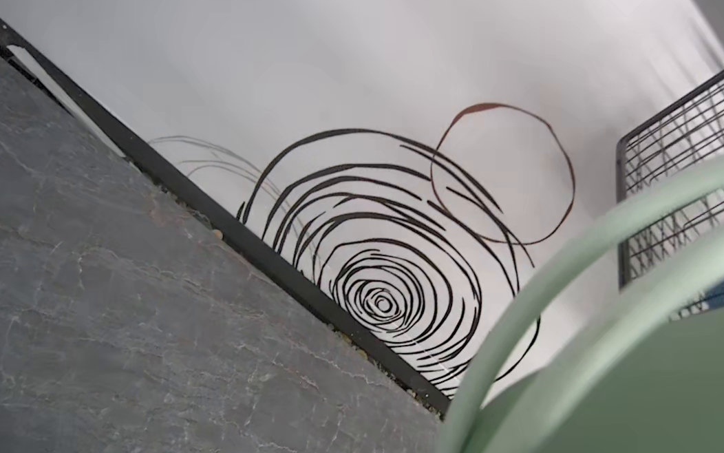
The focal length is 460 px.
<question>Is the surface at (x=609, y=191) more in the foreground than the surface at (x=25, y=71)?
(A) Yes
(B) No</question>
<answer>A</answer>
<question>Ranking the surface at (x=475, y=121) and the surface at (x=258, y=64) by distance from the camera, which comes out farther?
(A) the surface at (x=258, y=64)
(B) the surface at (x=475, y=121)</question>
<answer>A</answer>
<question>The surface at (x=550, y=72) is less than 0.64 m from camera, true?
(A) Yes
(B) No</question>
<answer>A</answer>
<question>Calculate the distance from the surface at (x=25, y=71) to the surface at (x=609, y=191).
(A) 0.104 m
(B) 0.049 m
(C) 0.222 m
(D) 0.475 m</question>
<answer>D</answer>
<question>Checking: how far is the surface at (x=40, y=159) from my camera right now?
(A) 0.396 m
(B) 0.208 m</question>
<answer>A</answer>
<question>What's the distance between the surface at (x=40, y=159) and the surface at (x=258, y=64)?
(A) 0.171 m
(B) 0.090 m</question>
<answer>A</answer>
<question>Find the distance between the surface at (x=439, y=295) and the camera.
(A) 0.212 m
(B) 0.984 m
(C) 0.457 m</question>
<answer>C</answer>
